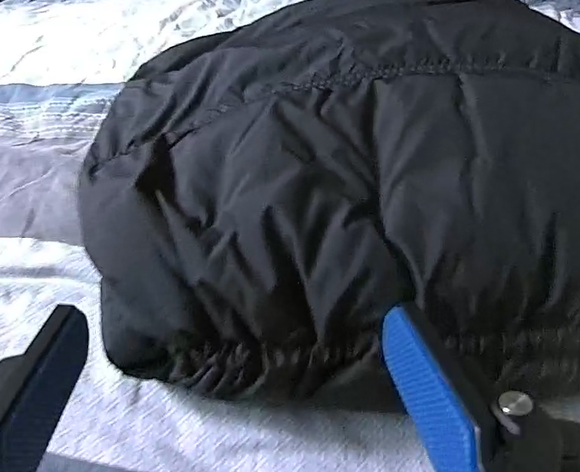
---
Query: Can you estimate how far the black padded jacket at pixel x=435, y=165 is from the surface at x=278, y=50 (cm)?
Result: Looks like 14.0 cm.
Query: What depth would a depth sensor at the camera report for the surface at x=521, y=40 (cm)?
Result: Close to 27.9 cm.
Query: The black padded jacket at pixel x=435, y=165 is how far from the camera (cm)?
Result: 22.7 cm, roughly.
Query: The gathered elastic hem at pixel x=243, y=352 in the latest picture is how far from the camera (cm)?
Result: 21.5 cm.
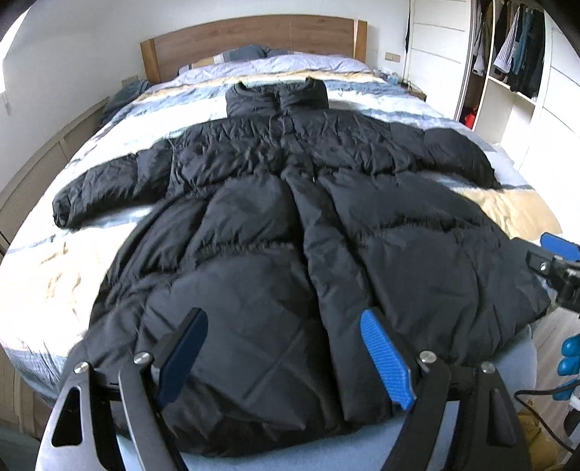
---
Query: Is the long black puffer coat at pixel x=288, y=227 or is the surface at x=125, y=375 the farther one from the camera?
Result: The long black puffer coat at pixel x=288, y=227 is farther.
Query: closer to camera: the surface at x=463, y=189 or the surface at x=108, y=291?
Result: The surface at x=108, y=291, I think.
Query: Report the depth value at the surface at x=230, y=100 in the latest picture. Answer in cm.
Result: About 58.3 cm.
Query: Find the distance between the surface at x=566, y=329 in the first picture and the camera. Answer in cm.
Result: 21.1 cm or so.
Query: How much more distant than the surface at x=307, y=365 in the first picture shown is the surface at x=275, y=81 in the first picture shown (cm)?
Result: The surface at x=275, y=81 in the first picture shown is 6.8 cm farther back.
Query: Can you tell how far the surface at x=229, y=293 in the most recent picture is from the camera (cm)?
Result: Maybe 18.0 cm.
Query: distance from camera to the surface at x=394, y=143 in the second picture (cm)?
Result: The camera is 39.0 cm from the surface at x=394, y=143 in the second picture.
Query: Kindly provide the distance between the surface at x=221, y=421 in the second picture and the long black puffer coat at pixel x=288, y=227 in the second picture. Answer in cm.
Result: About 18.7 cm apart.
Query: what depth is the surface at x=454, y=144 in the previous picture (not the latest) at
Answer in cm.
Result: Depth: 23.2 cm.
